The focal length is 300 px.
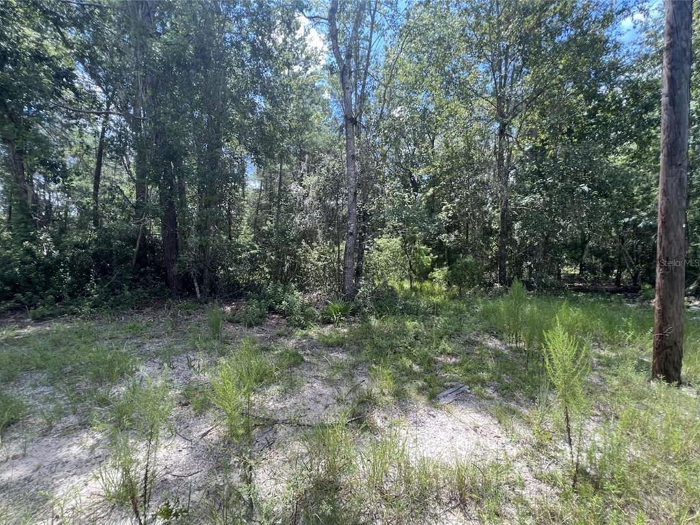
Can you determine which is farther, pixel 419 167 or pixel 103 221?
pixel 419 167

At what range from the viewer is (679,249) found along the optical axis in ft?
8.65

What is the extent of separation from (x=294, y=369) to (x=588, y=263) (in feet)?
37.4

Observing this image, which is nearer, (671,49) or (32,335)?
(671,49)

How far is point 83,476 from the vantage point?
70.6 inches

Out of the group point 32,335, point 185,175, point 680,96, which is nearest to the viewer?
point 680,96

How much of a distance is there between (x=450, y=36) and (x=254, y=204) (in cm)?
704

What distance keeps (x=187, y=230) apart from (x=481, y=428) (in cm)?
681

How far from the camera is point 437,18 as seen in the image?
777cm

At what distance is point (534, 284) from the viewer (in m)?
8.76

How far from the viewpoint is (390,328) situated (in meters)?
4.84

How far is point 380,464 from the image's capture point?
1.77 meters

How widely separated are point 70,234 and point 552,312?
382 inches

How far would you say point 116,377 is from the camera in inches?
119

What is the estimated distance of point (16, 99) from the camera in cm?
547

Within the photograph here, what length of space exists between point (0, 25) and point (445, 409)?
9.78 meters

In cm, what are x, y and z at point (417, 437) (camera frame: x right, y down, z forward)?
(49, 129, 218)

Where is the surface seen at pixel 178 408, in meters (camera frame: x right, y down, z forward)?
(-1.48, 1.26, 2.55)

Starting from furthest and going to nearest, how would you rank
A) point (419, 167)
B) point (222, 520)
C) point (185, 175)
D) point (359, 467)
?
1. point (419, 167)
2. point (185, 175)
3. point (359, 467)
4. point (222, 520)

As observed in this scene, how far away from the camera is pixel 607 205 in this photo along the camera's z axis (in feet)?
24.2

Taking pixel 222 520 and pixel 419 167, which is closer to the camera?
pixel 222 520

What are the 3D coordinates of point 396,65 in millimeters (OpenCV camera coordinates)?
(1296, -5487, 8233)

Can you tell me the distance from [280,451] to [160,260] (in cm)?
719
